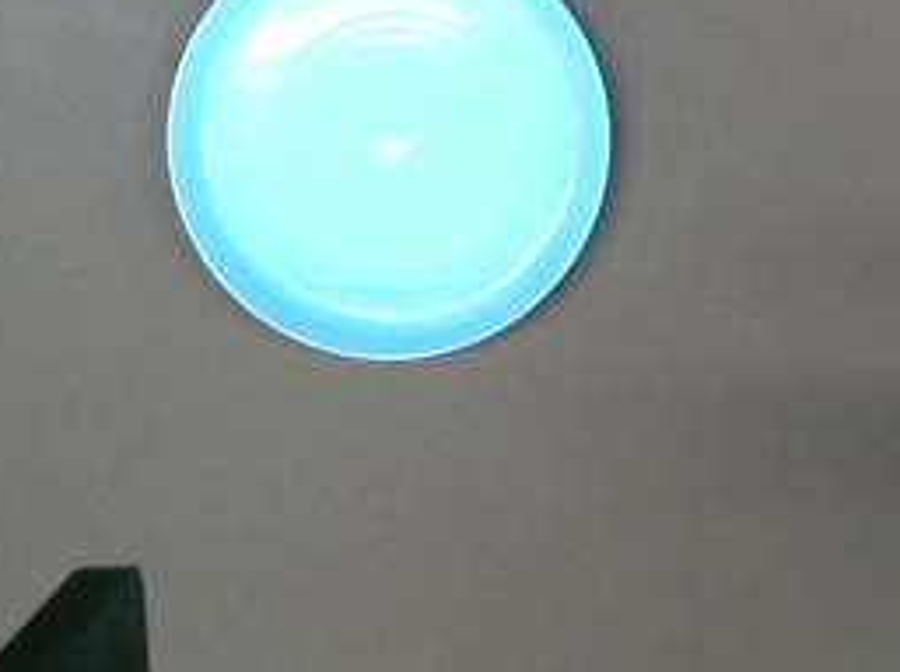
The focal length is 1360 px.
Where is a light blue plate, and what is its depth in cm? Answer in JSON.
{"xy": [390, 120], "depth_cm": 58.2}
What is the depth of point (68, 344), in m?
0.59
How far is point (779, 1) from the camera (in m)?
0.59
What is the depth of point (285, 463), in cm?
59.0
